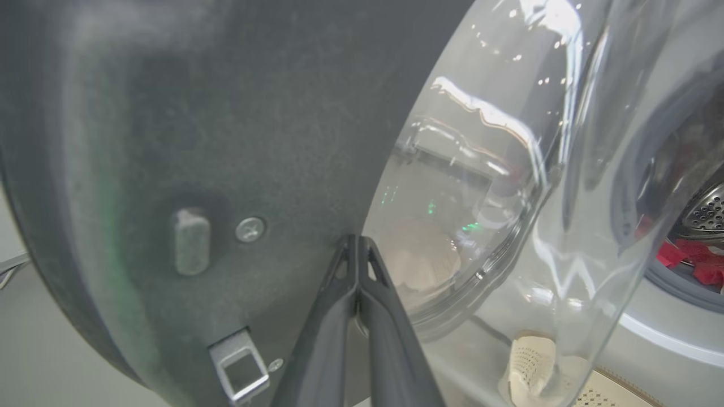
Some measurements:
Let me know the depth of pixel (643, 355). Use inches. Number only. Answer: 16.0
